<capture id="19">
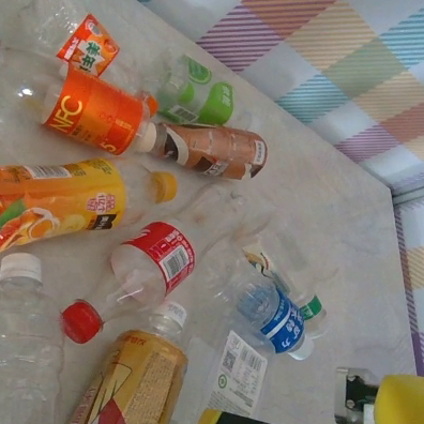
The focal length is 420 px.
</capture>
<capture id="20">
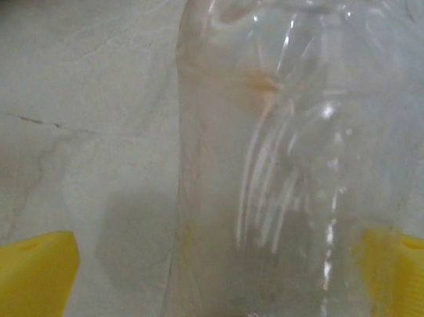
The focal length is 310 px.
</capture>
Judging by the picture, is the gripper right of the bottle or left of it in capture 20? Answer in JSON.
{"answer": "left"}

